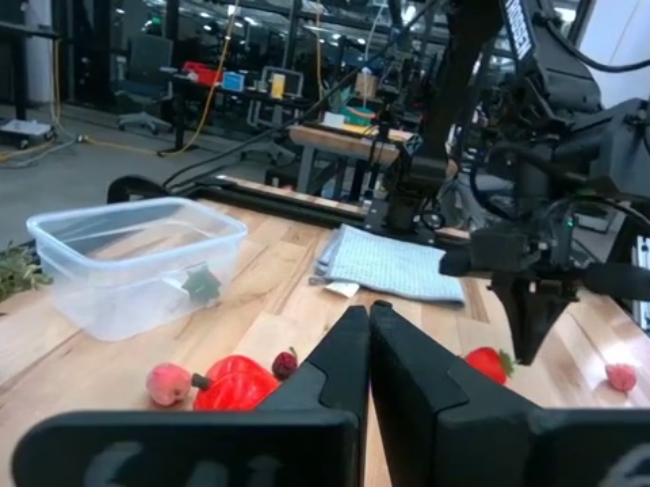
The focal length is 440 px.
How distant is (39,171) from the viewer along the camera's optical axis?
338.4 cm

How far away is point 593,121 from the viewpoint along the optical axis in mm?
372

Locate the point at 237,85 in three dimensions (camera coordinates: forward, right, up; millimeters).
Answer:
(4323, -857, 1550)

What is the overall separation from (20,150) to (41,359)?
164.01 inches

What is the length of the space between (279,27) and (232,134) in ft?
4.006

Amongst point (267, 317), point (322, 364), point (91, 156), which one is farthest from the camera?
point (91, 156)

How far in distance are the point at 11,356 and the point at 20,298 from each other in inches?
3.65

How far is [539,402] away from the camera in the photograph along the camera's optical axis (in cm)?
42.1

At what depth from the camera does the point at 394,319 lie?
0.096m

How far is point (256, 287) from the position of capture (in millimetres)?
535

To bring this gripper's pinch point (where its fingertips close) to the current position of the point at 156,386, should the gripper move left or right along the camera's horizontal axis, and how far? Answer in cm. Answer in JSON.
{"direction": "left", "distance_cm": 13.4}

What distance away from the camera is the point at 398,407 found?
0.077 meters

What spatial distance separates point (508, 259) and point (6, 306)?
0.454 m

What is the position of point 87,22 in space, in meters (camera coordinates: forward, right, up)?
(4.818, -2.615, 2.437)

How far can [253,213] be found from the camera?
0.805 meters

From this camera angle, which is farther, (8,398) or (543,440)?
(8,398)

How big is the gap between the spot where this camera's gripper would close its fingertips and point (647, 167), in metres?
0.330

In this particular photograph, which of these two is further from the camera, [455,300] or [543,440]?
[455,300]

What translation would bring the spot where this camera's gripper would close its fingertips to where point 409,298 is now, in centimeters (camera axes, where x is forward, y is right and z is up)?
(47.6, 10.3, -5.3)

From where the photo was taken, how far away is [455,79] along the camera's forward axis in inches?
24.66

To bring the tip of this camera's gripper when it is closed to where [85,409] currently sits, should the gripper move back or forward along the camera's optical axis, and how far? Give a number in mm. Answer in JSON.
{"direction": "forward", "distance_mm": 203}

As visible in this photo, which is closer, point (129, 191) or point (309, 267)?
point (309, 267)

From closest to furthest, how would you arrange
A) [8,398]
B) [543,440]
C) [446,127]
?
[543,440] → [8,398] → [446,127]

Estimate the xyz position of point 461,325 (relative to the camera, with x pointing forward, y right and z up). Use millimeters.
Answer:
(544, 169, -102)

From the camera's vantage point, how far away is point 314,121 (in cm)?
240.6

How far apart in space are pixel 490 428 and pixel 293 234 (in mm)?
698

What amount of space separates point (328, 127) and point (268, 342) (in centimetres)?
201.6
